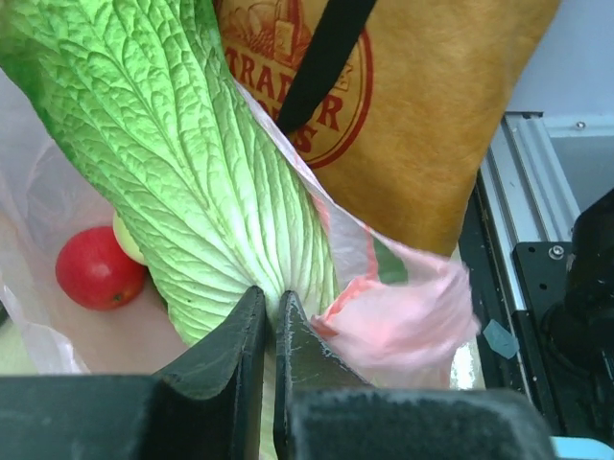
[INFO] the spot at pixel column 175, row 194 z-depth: 5.7 inches
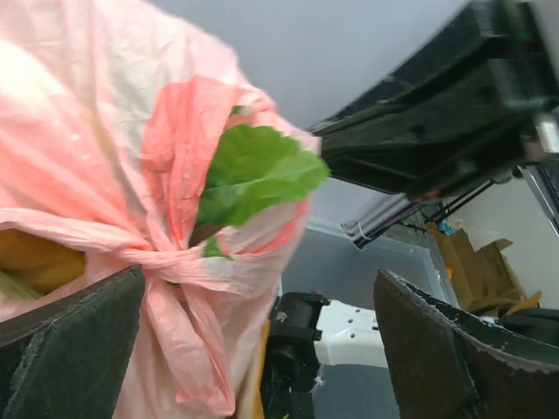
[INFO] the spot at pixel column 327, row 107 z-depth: 23.3 inches
